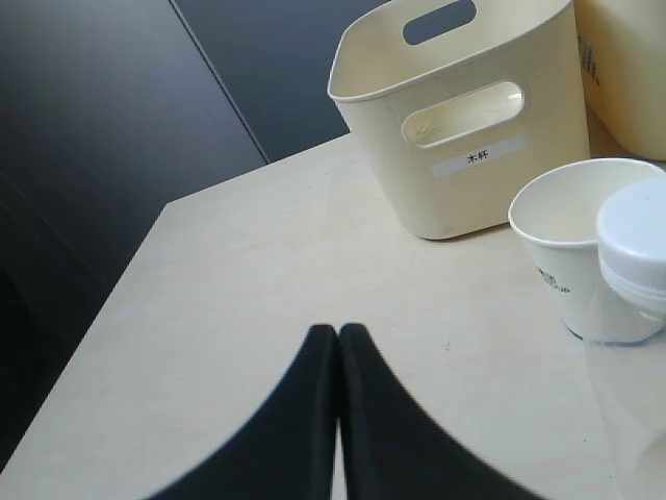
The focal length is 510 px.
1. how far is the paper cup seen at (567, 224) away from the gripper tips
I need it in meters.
around 0.241 meters
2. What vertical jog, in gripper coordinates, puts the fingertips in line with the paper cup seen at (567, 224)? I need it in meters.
down: 0.036 meters
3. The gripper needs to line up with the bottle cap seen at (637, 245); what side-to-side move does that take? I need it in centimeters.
right: 10.3 centimeters
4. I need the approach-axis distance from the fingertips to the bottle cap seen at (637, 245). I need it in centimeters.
around 6.3 centimeters
